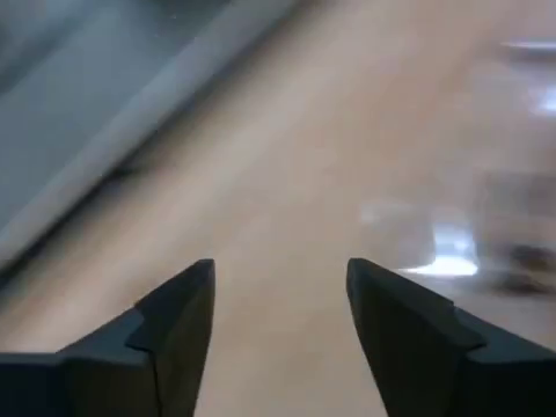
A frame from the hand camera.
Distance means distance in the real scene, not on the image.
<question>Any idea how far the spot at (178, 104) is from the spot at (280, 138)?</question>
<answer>The actual distance between the spot at (178, 104) and the spot at (280, 138) is close to 97 mm.</answer>
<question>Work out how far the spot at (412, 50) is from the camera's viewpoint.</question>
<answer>The z-distance from the camera to the spot at (412, 50) is 339 mm.</answer>
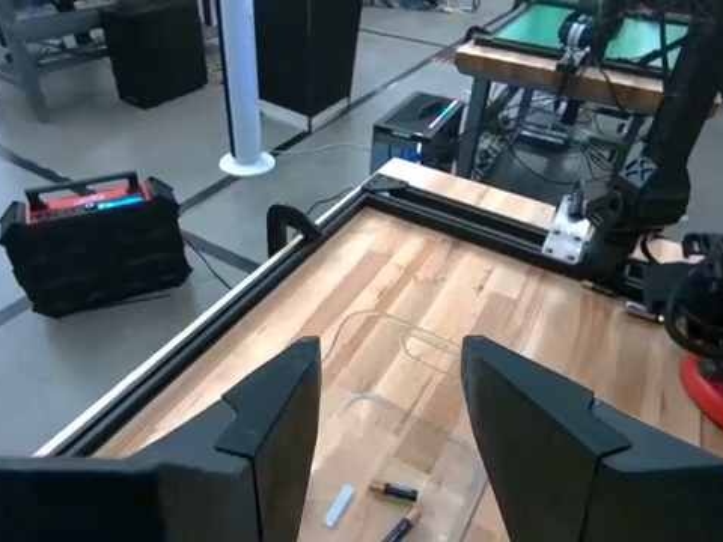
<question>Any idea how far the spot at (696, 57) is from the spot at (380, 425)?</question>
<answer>The actual distance between the spot at (696, 57) and the spot at (380, 425) is close to 500 mm.</answer>
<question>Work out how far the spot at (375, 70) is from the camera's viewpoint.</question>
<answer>The z-distance from the camera to the spot at (375, 70) is 4233 mm.</answer>
